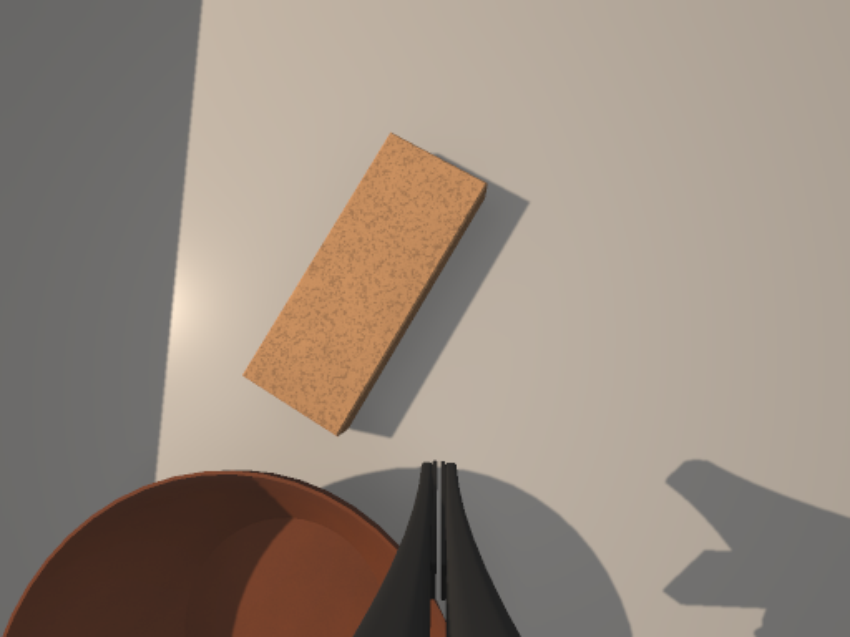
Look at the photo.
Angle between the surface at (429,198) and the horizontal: 0°
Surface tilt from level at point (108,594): 54°
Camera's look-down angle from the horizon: 83°
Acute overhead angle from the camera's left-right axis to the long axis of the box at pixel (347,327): 59°
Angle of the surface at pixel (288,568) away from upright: 90°
